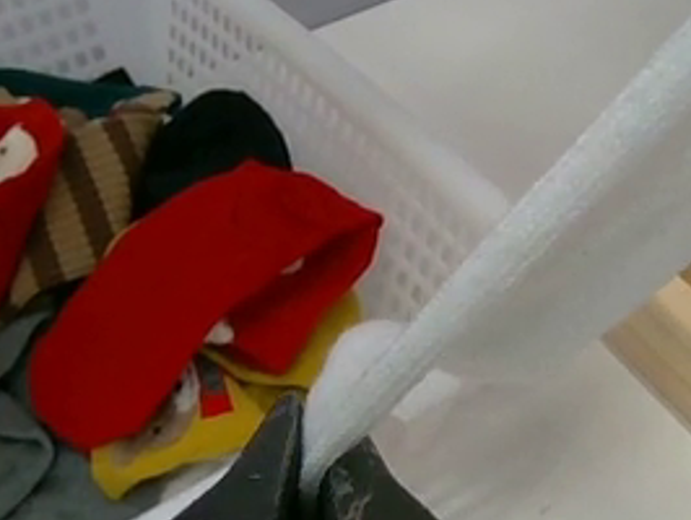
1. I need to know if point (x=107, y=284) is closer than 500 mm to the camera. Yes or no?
yes
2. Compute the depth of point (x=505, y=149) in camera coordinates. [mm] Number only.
555
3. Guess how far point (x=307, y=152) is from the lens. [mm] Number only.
456
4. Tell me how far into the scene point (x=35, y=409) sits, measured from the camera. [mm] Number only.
404
